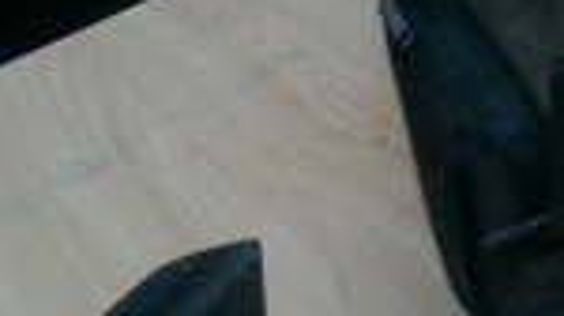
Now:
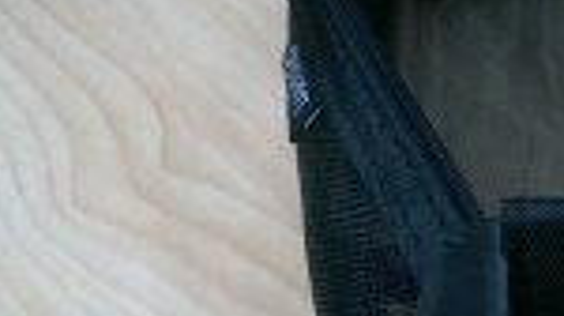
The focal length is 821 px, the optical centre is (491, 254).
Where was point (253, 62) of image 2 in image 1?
out of view
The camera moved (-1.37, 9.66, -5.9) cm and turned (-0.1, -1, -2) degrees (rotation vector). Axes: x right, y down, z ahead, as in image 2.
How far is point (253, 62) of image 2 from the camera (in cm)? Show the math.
Same point in image 1: out of view, so can't triangulate
Depth: about 26.1 cm
